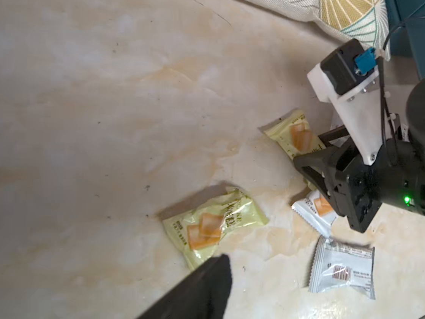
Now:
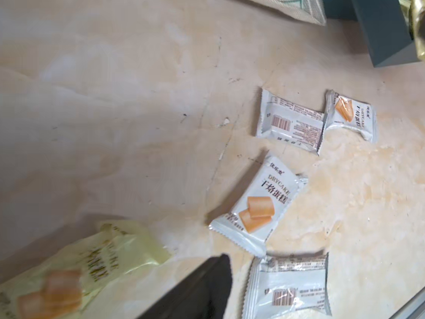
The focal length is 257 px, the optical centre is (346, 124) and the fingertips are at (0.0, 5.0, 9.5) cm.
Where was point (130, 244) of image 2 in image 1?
[248, 206]
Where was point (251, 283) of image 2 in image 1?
[317, 256]
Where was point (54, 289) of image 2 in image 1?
[206, 225]
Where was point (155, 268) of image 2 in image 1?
[256, 228]
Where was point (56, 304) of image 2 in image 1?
[207, 235]
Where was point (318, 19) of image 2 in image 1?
[385, 56]
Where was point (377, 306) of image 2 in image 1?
[410, 304]
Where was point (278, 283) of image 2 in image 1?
[337, 260]
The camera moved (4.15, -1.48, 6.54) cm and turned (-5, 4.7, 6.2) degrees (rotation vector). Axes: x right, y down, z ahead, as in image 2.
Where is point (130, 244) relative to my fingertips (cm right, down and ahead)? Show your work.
Match in image 1: (248, 206)
Lens distortion: small
Corrected for the turn = (248, 206) rotated by (5, -4.7, -6.2) degrees = (234, 195)
Parallax in x = 234 - 130 = 104 px
Pixels from centre = 234 - 346 = -112 px
Depth = (focal length * move right - pixels from centre * move ahead) / parallax = (257 * 4.15 - (-112) * 6.54) / 104 = (1066.55 - (-732.48)) / 104 = 1799.03 / 104 = 17.3 cm
Right of the camera: about -14.6 cm
Down from the camera: about 7.6 cm
Offset = (right, down, depth) - fingertips = (-14.6, 7.6, 17.3) - (0.0, 5.0, 9.5) = (-14.6, 2.6, 7.8) cm
Is that point where the fingertips would close? no
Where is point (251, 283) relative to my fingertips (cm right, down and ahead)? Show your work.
Match in image 1: (317, 256)
Lens distortion: small
Corrected for the turn = (317, 256) rotated by (5, -4.7, -6.2) degrees = (310, 233)
Parallax in x = 310 - 251 = 59 px
Pixels from centre = 310 - 346 = -36 px
Depth = (focal length * move right - pixels from centre * move ahead) / parallax = (257 * 4.15 - (-36) * 6.54) / 59 = (1066.55 - (-235.44)) / 59 = 1301.99 / 59 = 22.1 cm
Right of the camera: about -8.2 cm
Down from the camera: about 12.9 cm
Offset = (right, down, depth) - fingertips = (-8.2, 12.9, 22.1) - (0.0, 5.0, 9.5) = (-8.2, 7.9, 12.6) cm
Is that point where the fingertips would close? no
